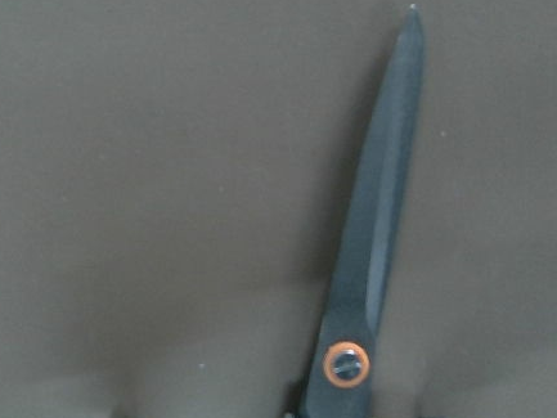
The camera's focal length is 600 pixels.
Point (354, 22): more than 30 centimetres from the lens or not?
No
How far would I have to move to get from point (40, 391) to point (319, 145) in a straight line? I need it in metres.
Somewhere around 0.089 metres.
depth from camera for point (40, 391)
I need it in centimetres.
I'd say 13.8 centimetres.
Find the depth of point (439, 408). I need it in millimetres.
About 150 millimetres from the camera.
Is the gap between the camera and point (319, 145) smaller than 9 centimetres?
No
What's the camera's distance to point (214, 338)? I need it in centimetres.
Its depth is about 14.2 centimetres.
